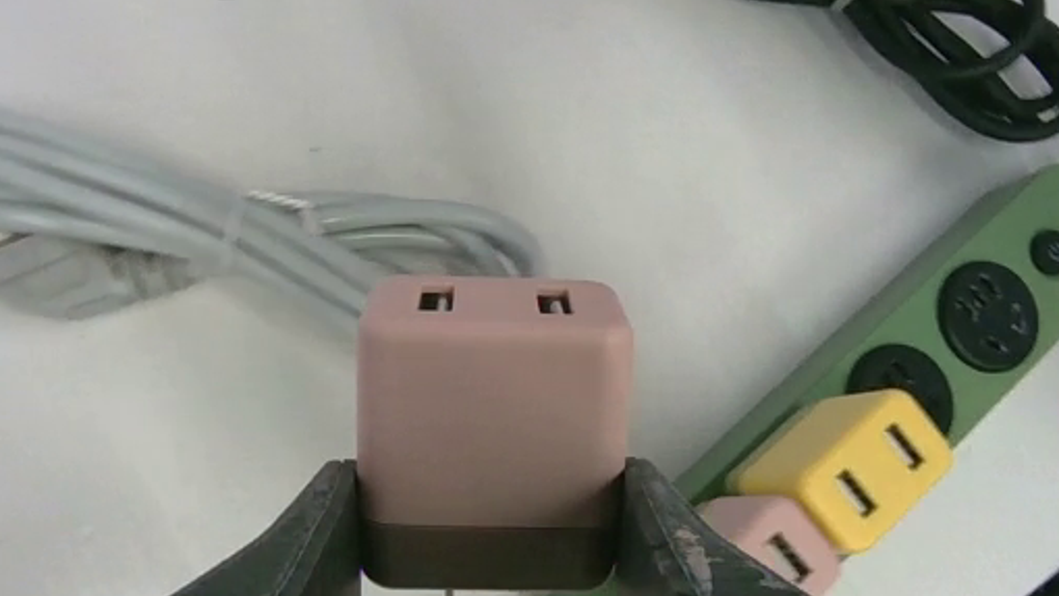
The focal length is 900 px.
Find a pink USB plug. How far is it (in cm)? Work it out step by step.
Location: (495, 356)
Edges: (358, 432), (626, 432)
Apparent span = 626 - 358 = 268 px
Physical span ~ 3.8 cm
Distance from the camera = focal length * physical span / apparent span = 900 * 3.8 / 268 = 12.8 cm
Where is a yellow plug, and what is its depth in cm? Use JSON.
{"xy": [856, 457], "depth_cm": 21.7}
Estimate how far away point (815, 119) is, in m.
0.321
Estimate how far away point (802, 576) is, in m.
0.210
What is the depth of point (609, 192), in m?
0.299
